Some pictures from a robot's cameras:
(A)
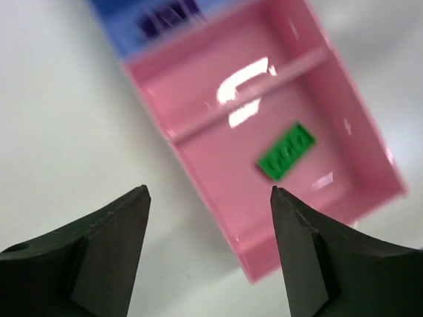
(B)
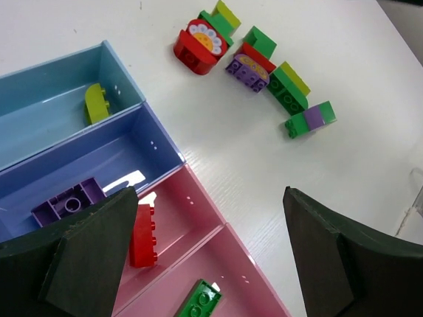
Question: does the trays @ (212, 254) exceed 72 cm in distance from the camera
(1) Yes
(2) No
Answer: 2

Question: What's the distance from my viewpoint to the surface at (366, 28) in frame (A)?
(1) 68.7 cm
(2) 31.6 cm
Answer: 2

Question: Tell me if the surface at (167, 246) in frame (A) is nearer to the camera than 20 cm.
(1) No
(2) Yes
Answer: 1

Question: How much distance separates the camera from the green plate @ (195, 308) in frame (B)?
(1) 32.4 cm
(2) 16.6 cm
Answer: 1

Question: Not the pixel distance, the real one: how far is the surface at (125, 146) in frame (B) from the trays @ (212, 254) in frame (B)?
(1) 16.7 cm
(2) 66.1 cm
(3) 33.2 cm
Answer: 1

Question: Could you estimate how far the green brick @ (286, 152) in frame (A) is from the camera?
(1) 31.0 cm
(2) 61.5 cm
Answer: 1

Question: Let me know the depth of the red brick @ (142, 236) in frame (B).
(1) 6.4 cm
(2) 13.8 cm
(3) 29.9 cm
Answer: 3

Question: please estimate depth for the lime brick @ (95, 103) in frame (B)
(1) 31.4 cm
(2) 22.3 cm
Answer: 1

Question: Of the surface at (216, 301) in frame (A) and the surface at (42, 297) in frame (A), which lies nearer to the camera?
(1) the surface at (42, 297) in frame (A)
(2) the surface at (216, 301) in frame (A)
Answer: 1

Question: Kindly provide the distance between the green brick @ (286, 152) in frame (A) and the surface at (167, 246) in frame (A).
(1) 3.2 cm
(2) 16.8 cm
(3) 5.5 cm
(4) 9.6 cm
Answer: 2

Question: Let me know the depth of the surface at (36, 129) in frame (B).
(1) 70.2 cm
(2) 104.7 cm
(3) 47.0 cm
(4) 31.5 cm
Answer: 4

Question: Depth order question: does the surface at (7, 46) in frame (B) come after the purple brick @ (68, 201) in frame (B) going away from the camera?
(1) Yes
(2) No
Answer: 1

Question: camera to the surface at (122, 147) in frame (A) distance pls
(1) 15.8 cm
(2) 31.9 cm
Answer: 2

